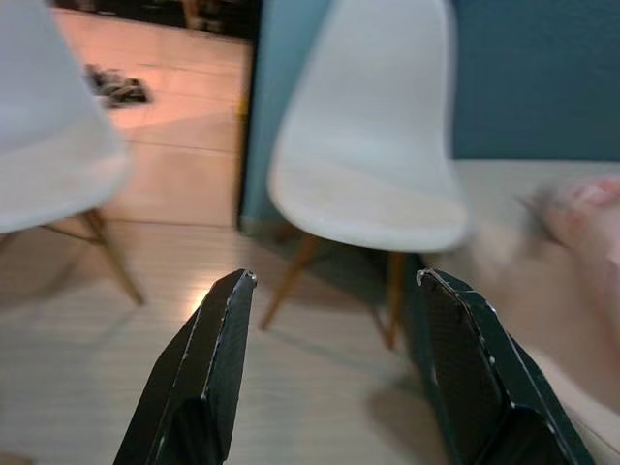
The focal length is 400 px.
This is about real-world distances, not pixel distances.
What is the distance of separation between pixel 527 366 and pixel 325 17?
968mm

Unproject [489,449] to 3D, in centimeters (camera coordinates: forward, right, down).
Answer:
(7.5, 3.4, 4.2)

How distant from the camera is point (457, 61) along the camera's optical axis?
35.91 inches

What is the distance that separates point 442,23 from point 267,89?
42.6 centimetres

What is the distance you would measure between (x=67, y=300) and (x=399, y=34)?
3.297ft

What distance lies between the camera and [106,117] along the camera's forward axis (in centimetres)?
85.9

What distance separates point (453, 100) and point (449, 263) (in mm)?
412

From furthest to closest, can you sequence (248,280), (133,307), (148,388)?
(133,307) → (248,280) → (148,388)

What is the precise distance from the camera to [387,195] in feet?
2.791

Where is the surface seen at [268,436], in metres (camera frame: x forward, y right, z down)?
(0.823, -0.092, 0.427)

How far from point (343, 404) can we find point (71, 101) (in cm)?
90.2

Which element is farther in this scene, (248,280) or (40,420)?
(40,420)

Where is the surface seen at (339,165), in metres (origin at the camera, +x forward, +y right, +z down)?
(0.898, 0.061, -0.151)

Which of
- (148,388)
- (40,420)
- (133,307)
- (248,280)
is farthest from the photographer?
(133,307)

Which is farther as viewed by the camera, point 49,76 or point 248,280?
point 49,76

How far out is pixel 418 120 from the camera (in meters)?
0.932

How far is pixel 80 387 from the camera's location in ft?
2.775

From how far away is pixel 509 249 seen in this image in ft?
2.570

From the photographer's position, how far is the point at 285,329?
40.44 inches

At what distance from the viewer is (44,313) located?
3.065ft

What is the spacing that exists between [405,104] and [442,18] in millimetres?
193

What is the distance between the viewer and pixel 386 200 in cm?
84.0
